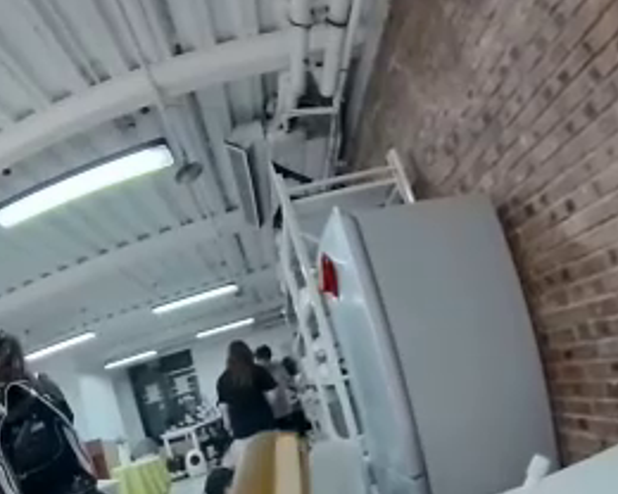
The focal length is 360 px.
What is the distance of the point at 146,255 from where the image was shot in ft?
11.41

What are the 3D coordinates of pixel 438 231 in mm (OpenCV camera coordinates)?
(402, -61, 1148)

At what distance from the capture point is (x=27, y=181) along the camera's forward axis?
222.3cm

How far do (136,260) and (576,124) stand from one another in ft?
11.64

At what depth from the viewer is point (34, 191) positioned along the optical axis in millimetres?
1866

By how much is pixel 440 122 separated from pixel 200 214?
8.462 ft

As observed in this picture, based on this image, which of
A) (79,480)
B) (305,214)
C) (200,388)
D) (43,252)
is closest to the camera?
(79,480)

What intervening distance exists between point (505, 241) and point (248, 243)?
310.9 centimetres

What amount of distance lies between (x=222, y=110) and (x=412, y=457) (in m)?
2.38

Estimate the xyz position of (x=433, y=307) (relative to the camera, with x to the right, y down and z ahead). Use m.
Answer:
(0.372, 0.165, 1.052)

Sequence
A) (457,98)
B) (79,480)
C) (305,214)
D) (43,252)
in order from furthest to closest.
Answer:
(43,252)
(305,214)
(457,98)
(79,480)

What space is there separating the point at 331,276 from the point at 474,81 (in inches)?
33.85

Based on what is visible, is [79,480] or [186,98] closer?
[79,480]

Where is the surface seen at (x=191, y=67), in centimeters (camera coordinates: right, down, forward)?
(-58.9, -97.6, 191.4)

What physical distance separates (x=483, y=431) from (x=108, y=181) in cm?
226.1

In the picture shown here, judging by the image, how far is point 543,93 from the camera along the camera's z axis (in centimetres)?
98.8

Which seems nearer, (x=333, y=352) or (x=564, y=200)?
(x=564, y=200)

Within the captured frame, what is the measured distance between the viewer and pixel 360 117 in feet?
7.74

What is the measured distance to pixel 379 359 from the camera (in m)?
1.00

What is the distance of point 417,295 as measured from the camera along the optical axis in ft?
3.48

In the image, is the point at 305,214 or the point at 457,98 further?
the point at 305,214

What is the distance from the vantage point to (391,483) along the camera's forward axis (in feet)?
3.46

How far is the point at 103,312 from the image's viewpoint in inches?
148.95
